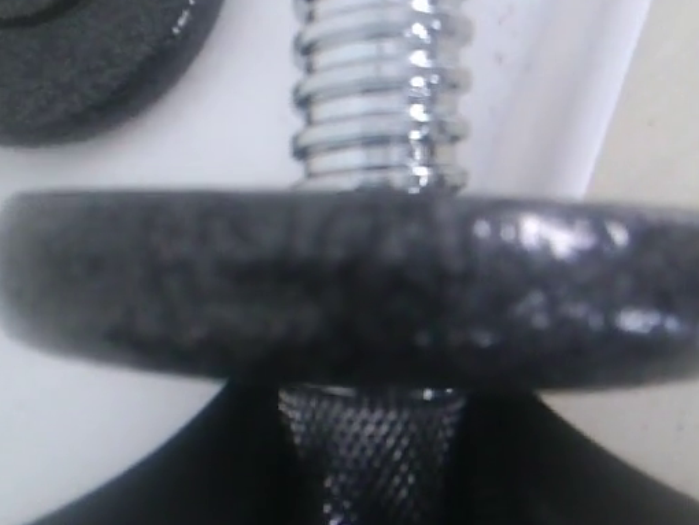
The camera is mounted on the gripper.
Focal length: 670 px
* **the black plate at (63,47) → the tray at (23,431) length (centimeters):** 9.3
* **camera depth of pixel (565,177) (centimeters):** 15.1
* **pixel (102,67) camera range (centimeters):** 15.9
* **distance camera to the black plate at (63,47) (centimeters):** 16.0
